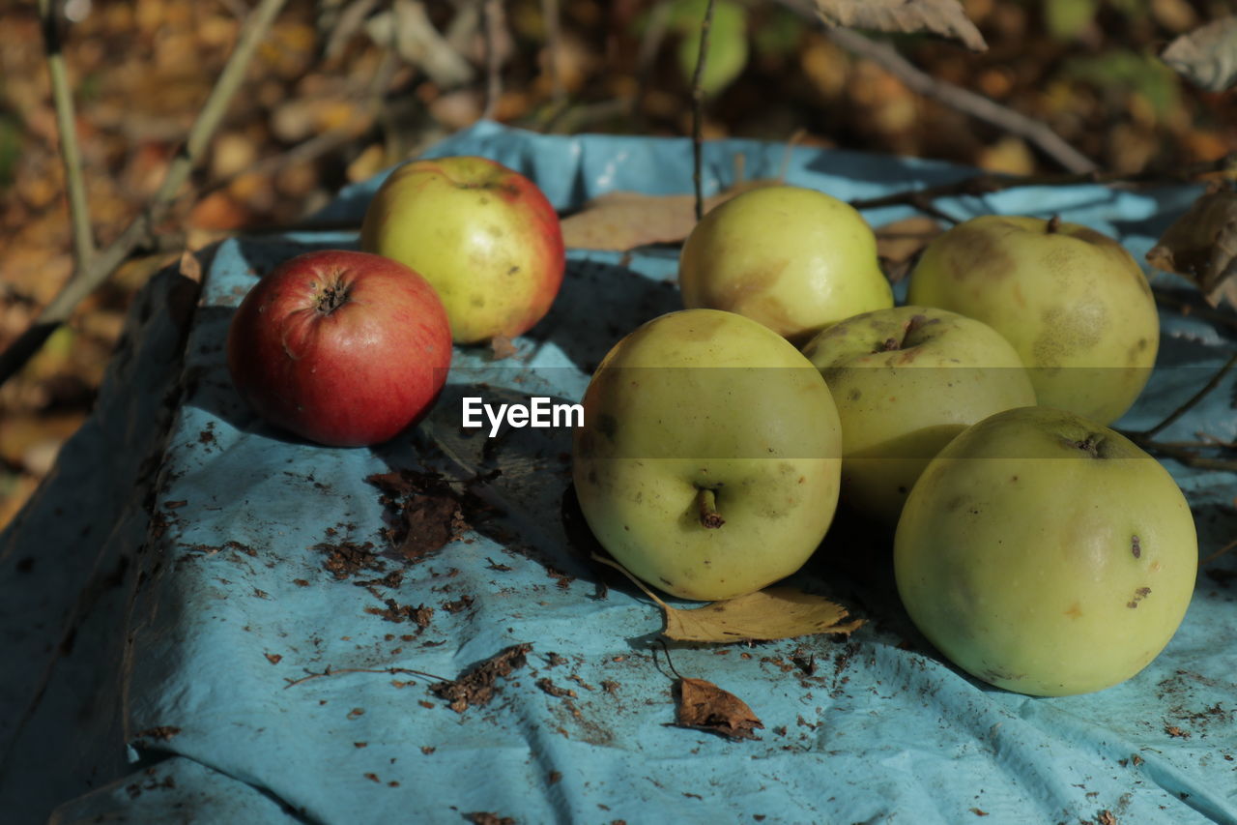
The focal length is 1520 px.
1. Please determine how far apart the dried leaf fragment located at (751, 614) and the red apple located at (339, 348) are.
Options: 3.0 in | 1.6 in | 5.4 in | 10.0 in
5.4 in
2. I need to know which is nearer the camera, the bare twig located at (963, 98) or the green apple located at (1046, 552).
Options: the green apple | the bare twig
the green apple
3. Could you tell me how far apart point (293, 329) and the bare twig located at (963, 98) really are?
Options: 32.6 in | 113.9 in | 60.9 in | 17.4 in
17.4 in
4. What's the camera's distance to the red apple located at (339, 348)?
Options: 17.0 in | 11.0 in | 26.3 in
17.0 in
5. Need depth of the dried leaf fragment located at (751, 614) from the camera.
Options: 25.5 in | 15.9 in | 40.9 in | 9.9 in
15.9 in
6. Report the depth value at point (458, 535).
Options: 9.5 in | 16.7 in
16.7 in
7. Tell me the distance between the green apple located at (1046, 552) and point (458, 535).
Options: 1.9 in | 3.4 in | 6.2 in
6.2 in
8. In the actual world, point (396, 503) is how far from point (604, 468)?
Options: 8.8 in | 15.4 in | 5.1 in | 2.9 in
2.9 in
